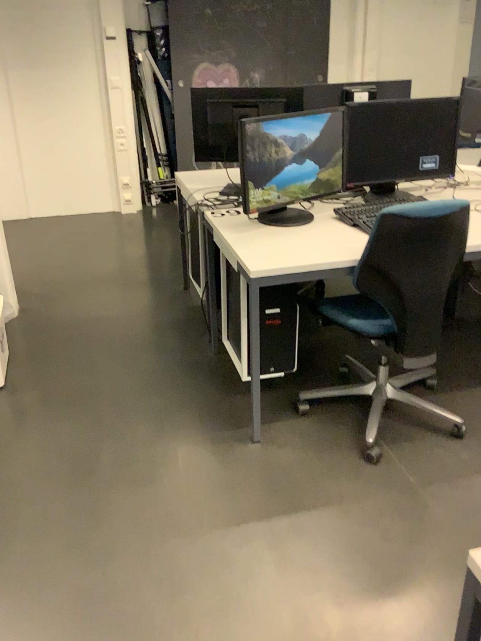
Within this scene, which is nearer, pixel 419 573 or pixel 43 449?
pixel 419 573

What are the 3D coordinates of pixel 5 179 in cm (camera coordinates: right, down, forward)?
(-159, -96, 414)

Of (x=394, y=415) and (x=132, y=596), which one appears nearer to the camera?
(x=132, y=596)

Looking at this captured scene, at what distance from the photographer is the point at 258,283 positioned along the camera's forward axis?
2118 mm

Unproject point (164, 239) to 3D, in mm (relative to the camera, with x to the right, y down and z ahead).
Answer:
(-580, -613, 4646)

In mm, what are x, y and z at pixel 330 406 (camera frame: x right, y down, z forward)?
(390, 372, 2645)

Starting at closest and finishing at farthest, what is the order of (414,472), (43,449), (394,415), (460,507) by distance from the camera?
(460,507), (414,472), (43,449), (394,415)

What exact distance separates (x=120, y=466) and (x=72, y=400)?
537mm

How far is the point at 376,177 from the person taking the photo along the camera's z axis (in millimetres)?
2763

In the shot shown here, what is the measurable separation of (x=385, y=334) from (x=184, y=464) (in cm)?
90

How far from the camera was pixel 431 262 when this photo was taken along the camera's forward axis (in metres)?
2.09

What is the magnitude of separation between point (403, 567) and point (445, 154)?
184 centimetres

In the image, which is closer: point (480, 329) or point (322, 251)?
point (322, 251)

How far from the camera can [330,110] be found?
2.68m

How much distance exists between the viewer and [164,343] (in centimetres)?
318

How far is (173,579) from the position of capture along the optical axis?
183 cm

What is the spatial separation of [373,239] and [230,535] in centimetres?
108

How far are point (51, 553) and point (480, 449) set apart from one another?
158 cm

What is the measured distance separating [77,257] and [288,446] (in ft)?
8.52

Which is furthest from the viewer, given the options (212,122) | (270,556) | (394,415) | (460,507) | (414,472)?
(212,122)

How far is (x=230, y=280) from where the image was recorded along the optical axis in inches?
103

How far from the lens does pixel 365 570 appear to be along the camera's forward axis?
1845mm

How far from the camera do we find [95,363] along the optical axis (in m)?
3.00
